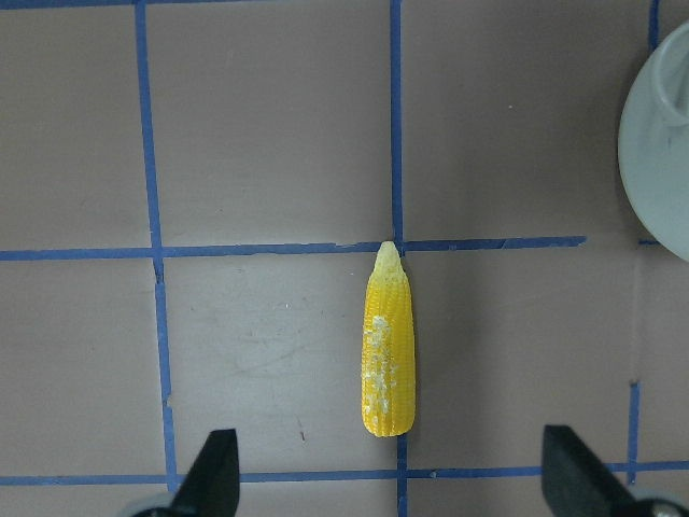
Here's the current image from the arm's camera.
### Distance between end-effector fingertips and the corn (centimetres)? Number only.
32.1

